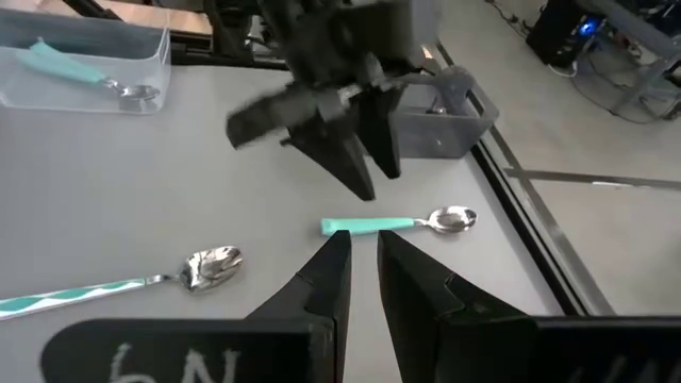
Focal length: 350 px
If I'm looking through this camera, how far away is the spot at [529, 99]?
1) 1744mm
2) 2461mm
2) 2461mm
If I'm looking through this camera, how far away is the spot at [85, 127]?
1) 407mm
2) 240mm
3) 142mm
1) 407mm
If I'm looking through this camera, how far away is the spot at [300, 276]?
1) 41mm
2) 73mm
2) 73mm
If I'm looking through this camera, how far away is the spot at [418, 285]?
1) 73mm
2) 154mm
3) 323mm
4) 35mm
1) 73mm
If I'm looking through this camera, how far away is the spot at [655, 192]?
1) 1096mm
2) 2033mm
2) 2033mm
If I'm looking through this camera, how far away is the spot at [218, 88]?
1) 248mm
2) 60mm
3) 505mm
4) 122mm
3) 505mm
